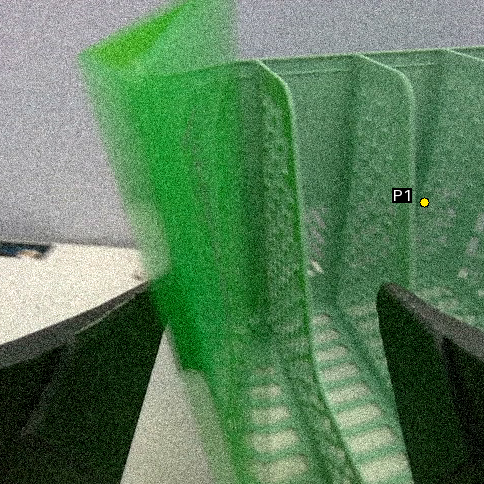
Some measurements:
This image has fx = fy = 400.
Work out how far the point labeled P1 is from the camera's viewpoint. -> The point labeled P1 sits about 0.388 meters away.
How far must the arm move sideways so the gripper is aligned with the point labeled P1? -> About 0.141 meters to the right.
